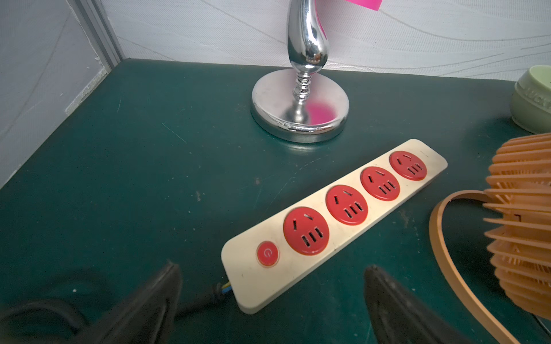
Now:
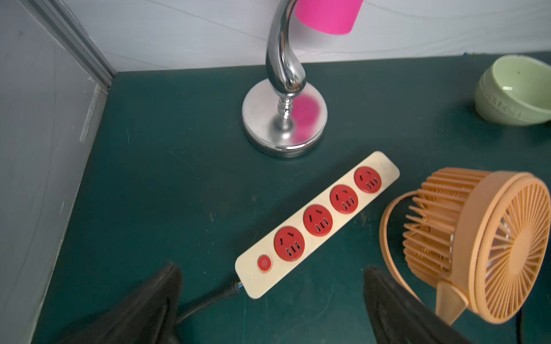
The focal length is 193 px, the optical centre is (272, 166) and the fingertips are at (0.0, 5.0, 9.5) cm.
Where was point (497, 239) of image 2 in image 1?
out of view
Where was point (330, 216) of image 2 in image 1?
[364, 200]
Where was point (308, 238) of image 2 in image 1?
[333, 226]
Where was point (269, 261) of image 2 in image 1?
[275, 251]
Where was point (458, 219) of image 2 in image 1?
out of view
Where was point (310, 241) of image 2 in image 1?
[337, 230]
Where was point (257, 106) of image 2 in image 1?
[270, 88]
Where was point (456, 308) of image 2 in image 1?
out of view
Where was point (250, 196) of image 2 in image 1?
[252, 178]
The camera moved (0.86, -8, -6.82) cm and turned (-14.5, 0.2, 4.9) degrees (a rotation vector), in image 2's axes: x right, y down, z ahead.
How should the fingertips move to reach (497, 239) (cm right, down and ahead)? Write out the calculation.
Match in image 1: out of view, so can't triangulate
Depth ≈ 16.1 cm
Right of the camera ≈ 18.7 cm
Down from the camera ≈ 5.7 cm
From the fingertips = (right, down, depth) - fingertips = (18.7, 5.7, 16.1) - (0.0, 5.0, 9.5) = (18.7, 0.7, 6.6) cm
Would closing now pinch that exact spot? no
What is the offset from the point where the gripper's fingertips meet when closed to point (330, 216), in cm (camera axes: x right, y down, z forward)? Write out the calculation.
Match in image 1: (364, 200)
Lens distortion: small
With the camera's turn undone = (364, 200) rotated by (14.5, -0.2, -4.9) degrees = (363, 143)
Parallax in y = 143 - 216 = -73 px
Pixels from centre = 143 - 166 = -23 px
Depth = (focal length * move down - pixels from centre * move ahead) / parallax = (193 * (-8) - (-23) * (-6.82)) / (-73) = (-1544 - 156.86) / (-73) = -1700.86 / (-73) = 23.3 cm
Right of the camera ≈ 7.0 cm
Down from the camera ≈ 5.6 cm
From the fingertips = (right, down, depth) - fingertips = (7.0, 5.6, 23.3) - (0.0, 5.0, 9.5) = (7.0, 0.6, 13.8) cm
Would closing now pinch that exact spot? no
